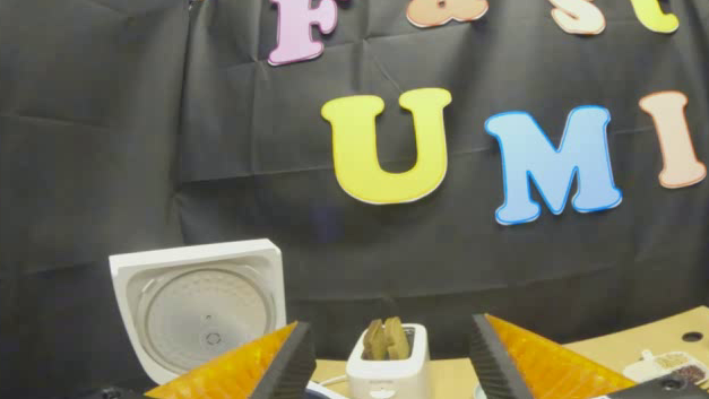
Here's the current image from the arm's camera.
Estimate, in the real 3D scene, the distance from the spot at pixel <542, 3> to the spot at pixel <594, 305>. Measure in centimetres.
About 101.8 cm

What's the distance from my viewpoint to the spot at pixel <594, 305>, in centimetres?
About 78.4 cm

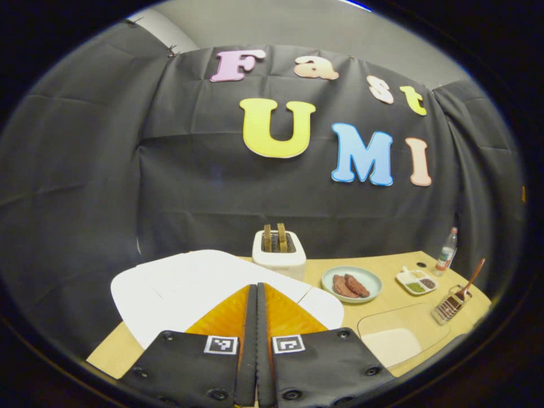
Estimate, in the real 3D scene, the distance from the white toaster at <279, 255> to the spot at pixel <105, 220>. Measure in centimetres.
About 74.3 cm

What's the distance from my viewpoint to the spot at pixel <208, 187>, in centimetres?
About 74.8 cm

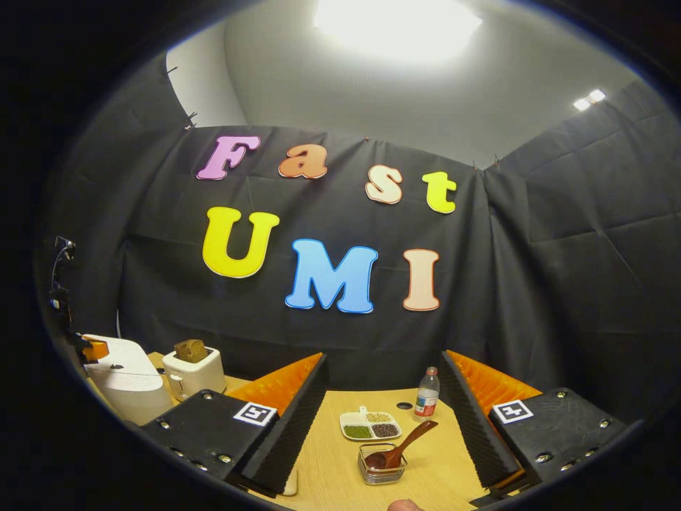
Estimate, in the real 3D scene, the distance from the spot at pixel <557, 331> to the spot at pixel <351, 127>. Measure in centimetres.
About 313.5 cm

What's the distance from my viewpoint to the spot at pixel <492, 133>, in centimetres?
About 193.3 cm

